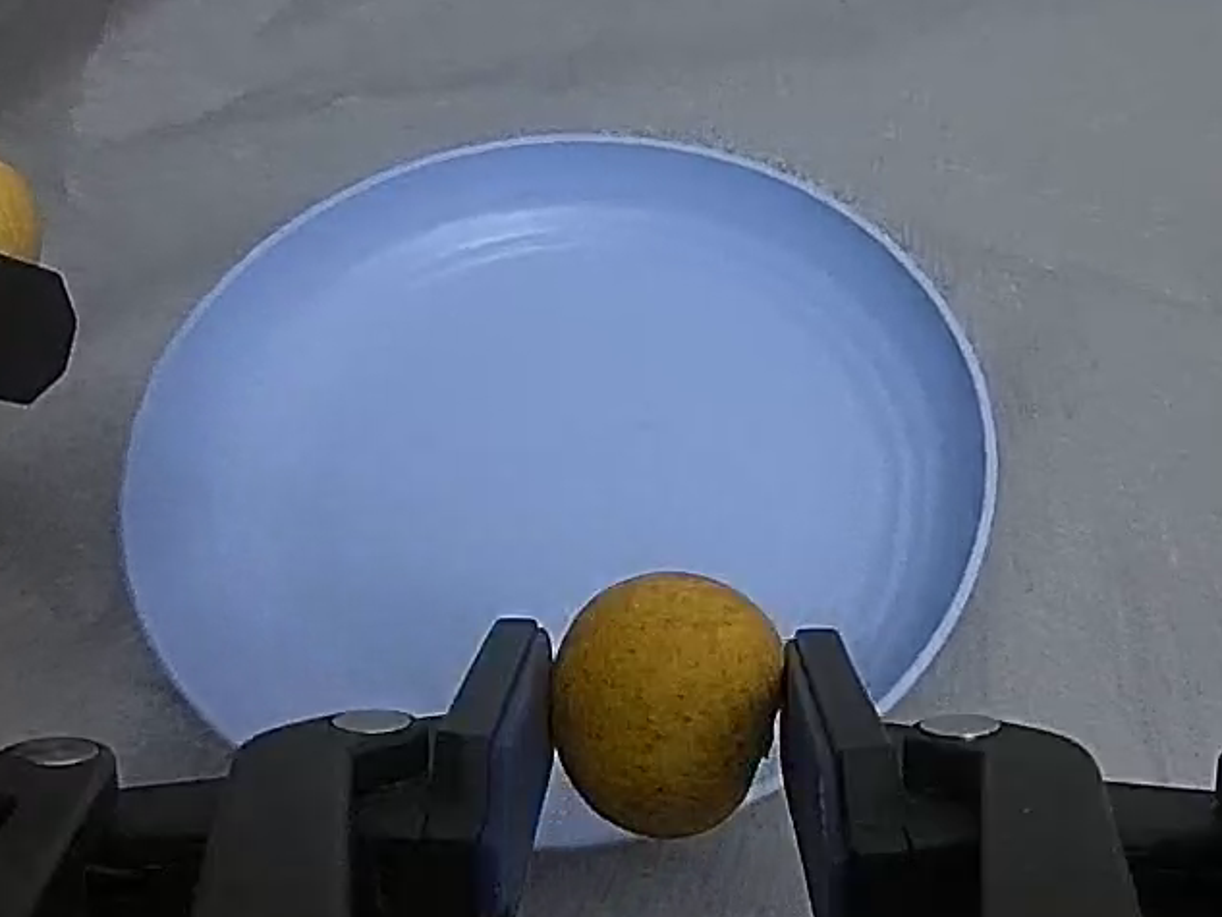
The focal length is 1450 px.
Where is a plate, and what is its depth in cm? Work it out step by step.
Pixel: (518, 375)
Edges: (129, 451), (989, 409)
Apparent size = √((989 − 129)² + (451 − 409)²) = 861 px
True size ≈ 20.0 cm
Depth = focal length × true size / apparent size = 1450 × 20.0 / 861 = 33.7 cm
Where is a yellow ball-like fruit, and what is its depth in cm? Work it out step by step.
Pixel: (668, 663)
Edges: (629, 830), (693, 576)
Apparent size = √((693 − 629)² + (830 − 576)²) = 262 px
True size ≈ 2.5 cm
Depth = focal length × true size / apparent size = 1450 × 2.5 / 262 = 13.8 cm
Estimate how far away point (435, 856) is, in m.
0.094
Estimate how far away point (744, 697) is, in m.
0.131
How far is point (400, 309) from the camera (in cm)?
37.1
